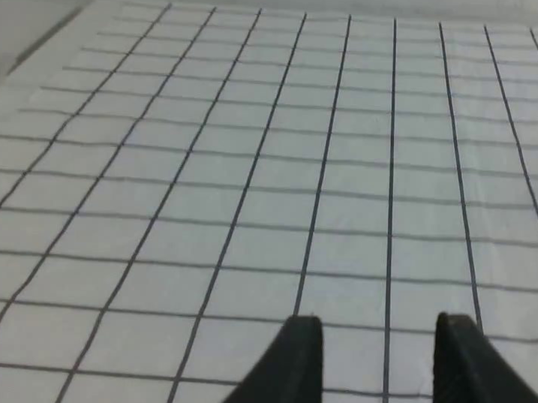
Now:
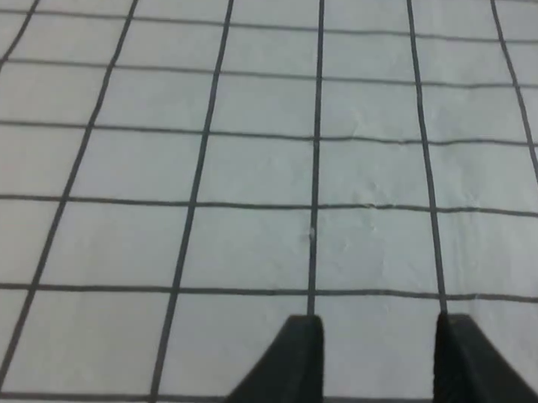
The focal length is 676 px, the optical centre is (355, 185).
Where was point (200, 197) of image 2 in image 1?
out of view
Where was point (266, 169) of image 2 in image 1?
hidden
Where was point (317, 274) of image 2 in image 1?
out of view
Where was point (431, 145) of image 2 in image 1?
hidden
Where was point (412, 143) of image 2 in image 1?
hidden
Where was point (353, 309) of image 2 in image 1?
out of view
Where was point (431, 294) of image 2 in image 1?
out of view
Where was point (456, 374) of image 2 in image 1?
on the gripper
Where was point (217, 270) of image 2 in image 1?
out of view
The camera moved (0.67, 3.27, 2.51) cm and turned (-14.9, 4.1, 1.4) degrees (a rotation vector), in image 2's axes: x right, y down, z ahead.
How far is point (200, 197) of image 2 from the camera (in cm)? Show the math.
Same point in image 1: out of view, so can't triangulate
Depth ~ 26.5 cm
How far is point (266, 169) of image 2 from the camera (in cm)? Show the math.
Same point in image 1: hidden, so can't triangulate
Depth ~ 27.8 cm
